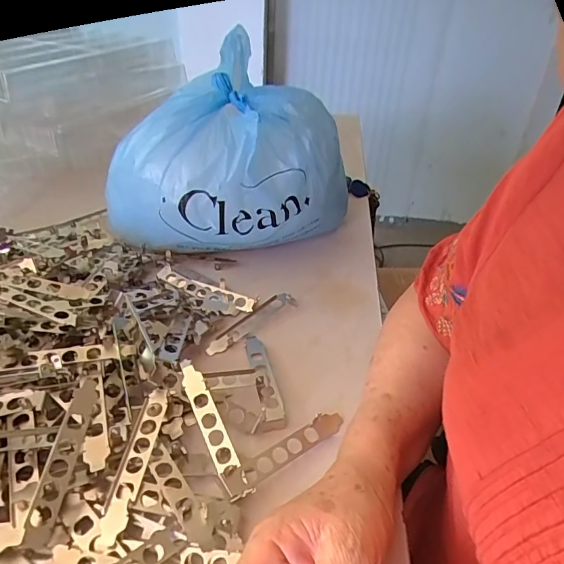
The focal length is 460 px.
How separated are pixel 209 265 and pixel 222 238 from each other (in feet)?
0.18

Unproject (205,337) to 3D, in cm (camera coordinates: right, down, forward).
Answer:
(-8.0, 5.9, 48.0)

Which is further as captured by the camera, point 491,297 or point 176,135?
point 176,135

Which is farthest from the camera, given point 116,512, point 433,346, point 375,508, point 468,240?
point 433,346

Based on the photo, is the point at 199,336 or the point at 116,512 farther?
the point at 199,336

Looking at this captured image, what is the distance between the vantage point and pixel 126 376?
0.40 metres

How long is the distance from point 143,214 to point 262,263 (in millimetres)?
167

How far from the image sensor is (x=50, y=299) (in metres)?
0.45

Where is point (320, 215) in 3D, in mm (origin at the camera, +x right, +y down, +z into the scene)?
(51, -89, 609)

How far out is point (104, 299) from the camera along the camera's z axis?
47.1cm

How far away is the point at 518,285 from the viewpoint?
25.5 cm

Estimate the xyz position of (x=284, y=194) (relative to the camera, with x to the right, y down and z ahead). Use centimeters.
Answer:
(0.3, -10.2, 52.9)

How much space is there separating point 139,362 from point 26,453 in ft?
0.36

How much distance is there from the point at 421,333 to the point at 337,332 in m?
0.12

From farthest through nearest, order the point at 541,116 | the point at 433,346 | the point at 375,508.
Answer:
1. the point at 541,116
2. the point at 433,346
3. the point at 375,508

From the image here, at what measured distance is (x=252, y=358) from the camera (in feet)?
1.53

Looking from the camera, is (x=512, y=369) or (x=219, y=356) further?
(x=219, y=356)

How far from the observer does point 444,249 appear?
0.44m

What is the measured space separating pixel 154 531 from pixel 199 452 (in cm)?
6.9

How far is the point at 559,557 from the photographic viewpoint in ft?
0.62

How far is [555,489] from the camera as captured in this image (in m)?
0.20

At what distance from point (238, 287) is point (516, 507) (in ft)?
1.28

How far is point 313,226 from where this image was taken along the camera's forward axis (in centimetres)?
61.8
